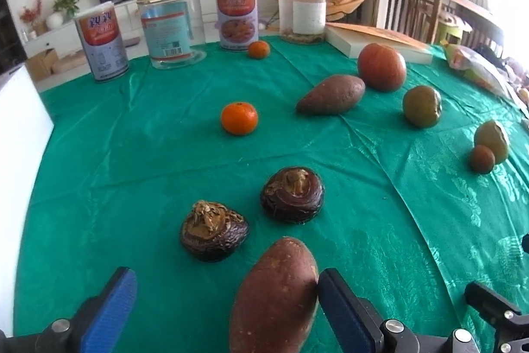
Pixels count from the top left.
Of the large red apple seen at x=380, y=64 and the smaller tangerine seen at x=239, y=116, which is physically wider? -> The large red apple
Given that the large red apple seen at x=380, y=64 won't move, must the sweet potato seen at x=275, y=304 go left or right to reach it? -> Right
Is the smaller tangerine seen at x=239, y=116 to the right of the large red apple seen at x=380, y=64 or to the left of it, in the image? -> Left
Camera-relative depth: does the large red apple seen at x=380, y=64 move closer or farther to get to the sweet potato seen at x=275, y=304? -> Closer
